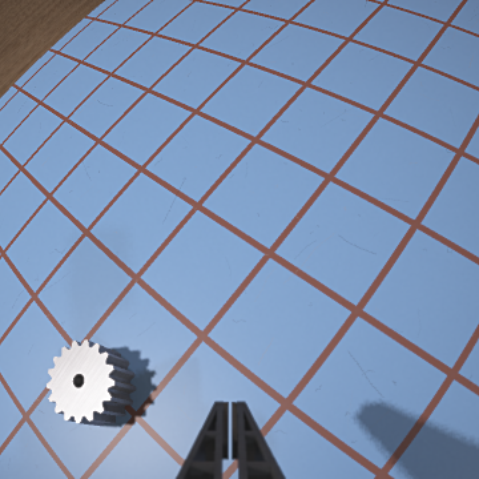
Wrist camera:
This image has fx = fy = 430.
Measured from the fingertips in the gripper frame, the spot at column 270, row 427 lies 19 millimeters right, 45 millimeters down and 48 millimeters forward.
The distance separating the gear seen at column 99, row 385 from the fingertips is 98 millimeters.
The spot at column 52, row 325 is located 168 millimeters from the end effector's fingertips.
